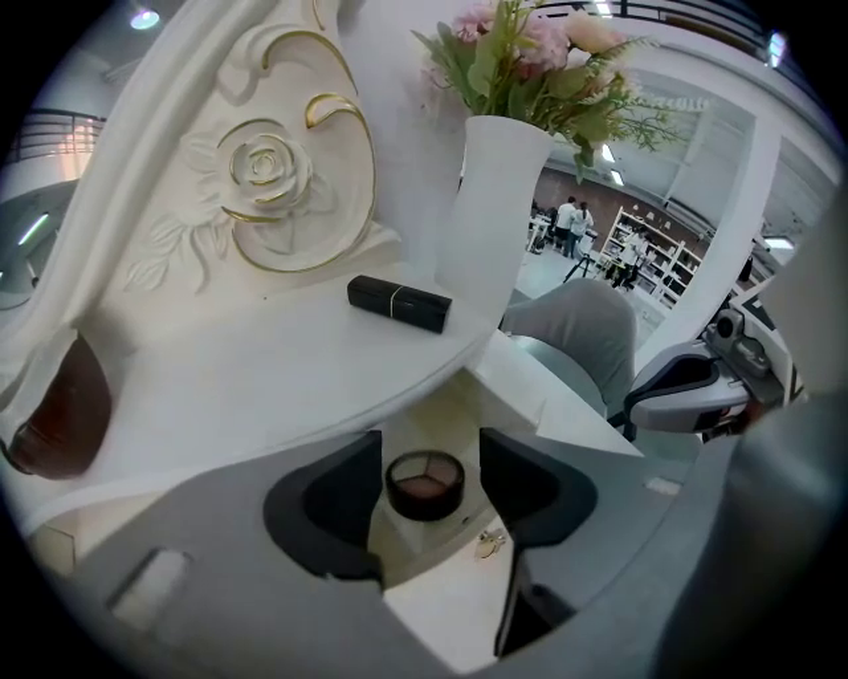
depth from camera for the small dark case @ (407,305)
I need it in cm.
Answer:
Around 13.0 cm.
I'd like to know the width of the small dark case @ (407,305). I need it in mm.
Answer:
Around 23 mm.
